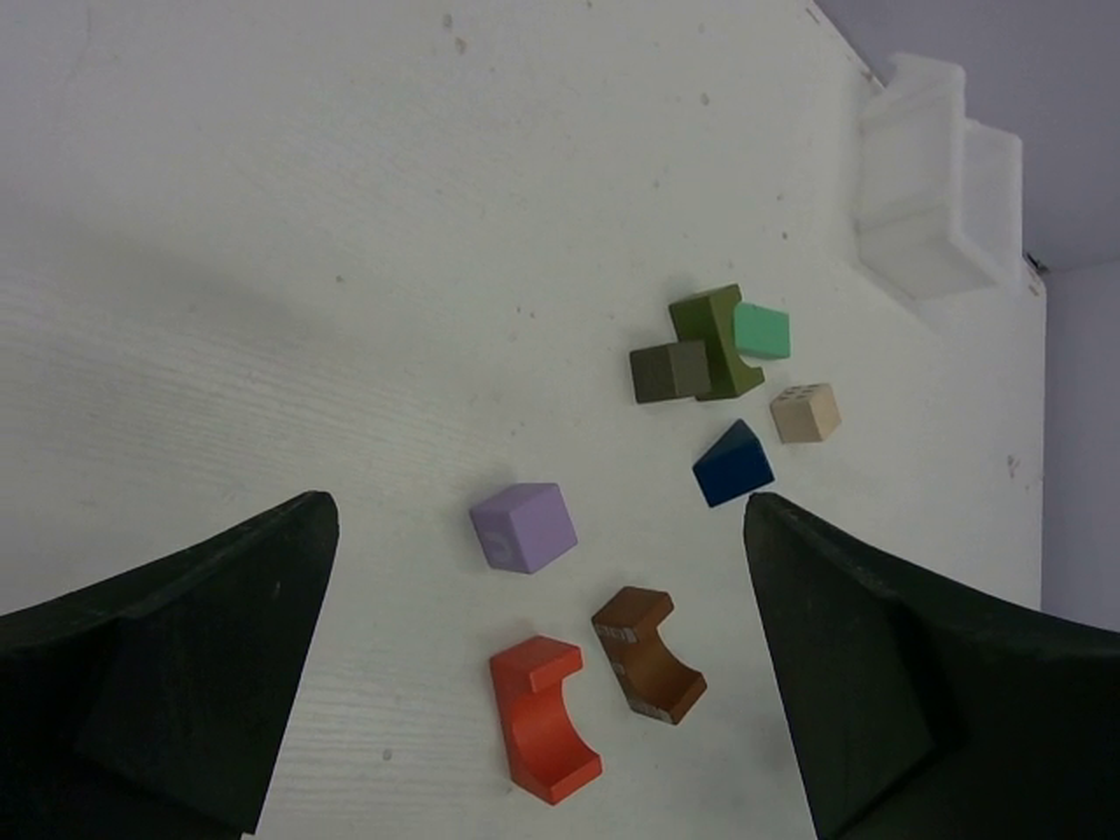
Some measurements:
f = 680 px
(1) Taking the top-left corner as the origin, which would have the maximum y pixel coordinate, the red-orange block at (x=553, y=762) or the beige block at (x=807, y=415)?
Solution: the red-orange block
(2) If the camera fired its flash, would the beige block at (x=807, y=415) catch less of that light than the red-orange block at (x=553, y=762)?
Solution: yes
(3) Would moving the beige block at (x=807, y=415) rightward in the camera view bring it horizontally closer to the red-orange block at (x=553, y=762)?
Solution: no
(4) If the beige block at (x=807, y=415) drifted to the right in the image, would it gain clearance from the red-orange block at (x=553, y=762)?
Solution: yes
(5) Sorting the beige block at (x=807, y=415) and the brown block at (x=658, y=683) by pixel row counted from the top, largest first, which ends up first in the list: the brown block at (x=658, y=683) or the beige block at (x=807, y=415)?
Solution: the brown block
